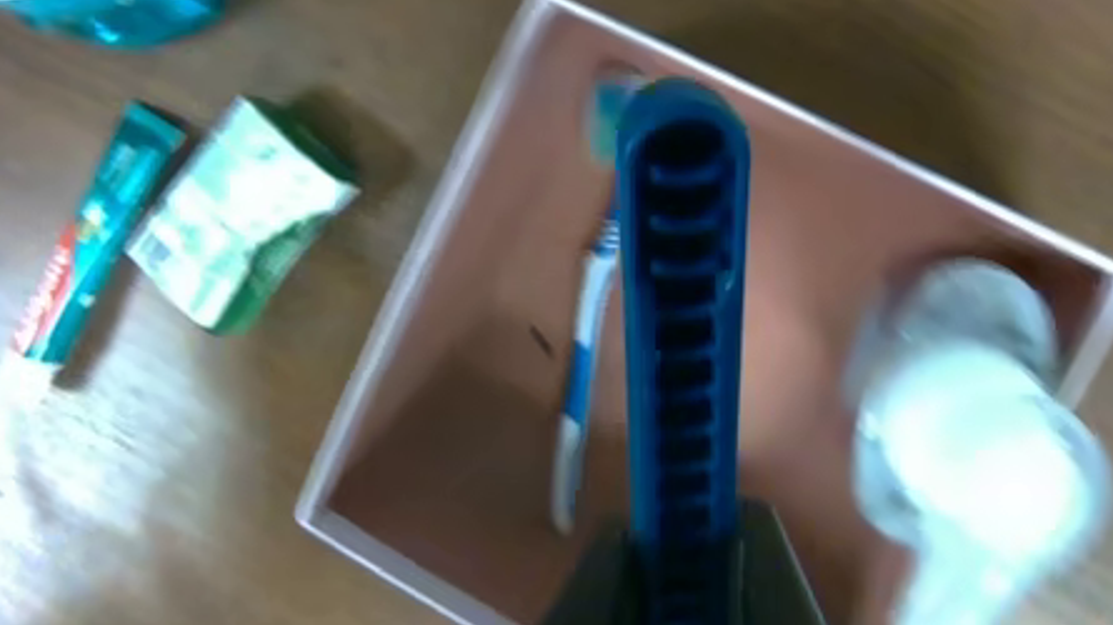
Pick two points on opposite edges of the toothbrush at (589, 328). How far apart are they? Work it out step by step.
Physical span ≈ 13.9 cm
Edge pixels: (558, 530), (609, 209)
Apparent span = √((609 - 558)² + (530 - 209)²) = 325 px
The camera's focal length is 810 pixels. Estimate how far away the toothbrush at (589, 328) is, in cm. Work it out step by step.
Depth = focal length × physical span / apparent span = 810 × 13.9 / 325 = 34.6 cm
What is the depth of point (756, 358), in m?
0.333
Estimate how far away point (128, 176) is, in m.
0.360
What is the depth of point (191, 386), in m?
0.376
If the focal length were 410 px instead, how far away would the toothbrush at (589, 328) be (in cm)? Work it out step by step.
Depth = focal length × physical span / apparent span = 410 × 13.9 / 325 = 17.5 cm
